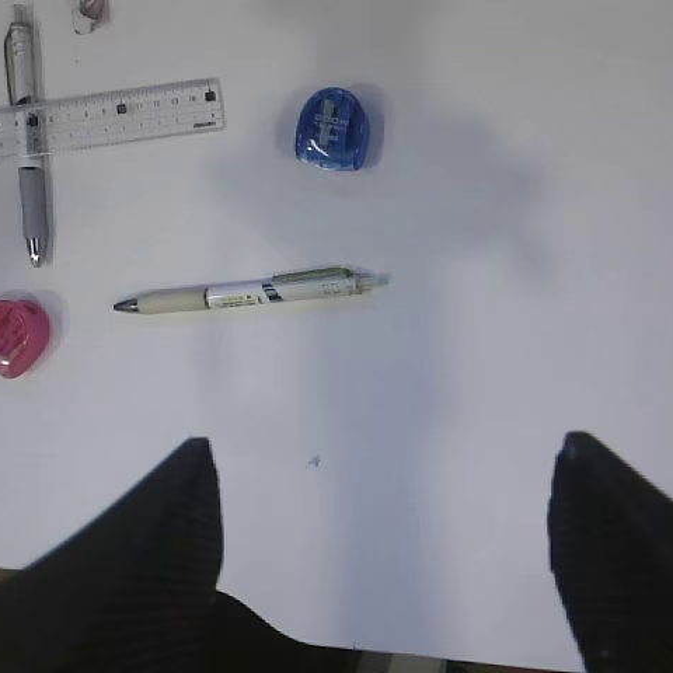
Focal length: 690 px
**Working up from the photo's lower edge, would the pink sharpener @ (9, 335) be met later than the blue pencil sharpener @ (332, 126)?
A) no B) yes**
A

**Camera's view: is leftward or rightward the way to push the blue pencil sharpener @ (332, 126) so it ends up touching the pink sharpener @ (9, 335)?
A) rightward B) leftward**
B

**Wedging a spacer between the pink sharpener @ (9, 335) and the blue pencil sharpener @ (332, 126), should it be placed just left or right of the pink sharpener @ (9, 335) in the image?
A) left B) right**
B

